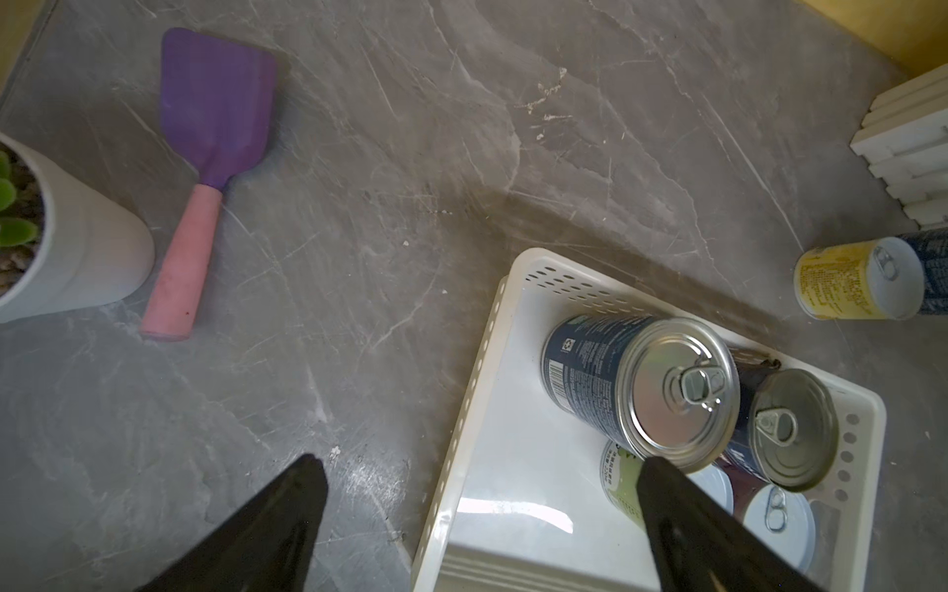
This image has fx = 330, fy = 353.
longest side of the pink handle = 10 cm.
